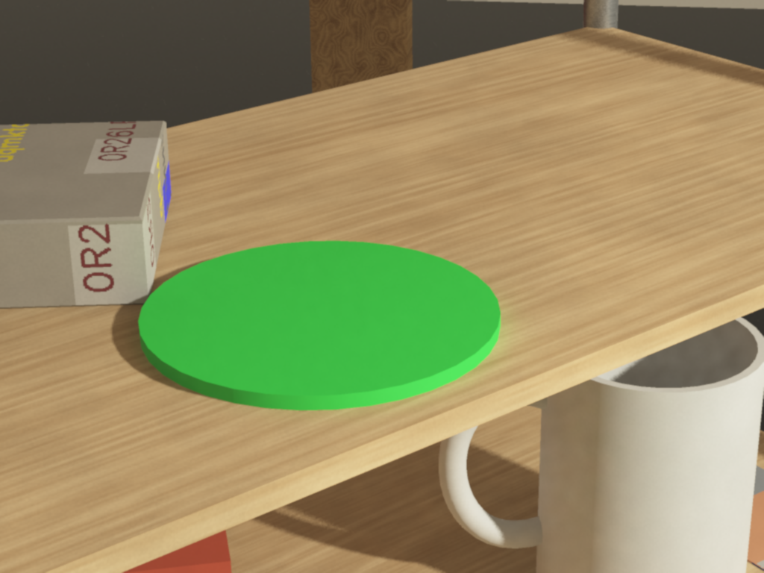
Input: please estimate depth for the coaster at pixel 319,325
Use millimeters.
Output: 418 millimetres
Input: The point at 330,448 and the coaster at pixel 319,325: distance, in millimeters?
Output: 57 millimetres
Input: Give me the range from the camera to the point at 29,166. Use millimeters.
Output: 468 millimetres
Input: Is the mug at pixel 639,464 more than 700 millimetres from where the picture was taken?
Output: no
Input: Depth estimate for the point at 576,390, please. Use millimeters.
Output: 529 millimetres
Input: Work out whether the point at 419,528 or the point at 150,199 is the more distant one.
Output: the point at 419,528
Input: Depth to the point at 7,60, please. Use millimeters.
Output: 3977 millimetres
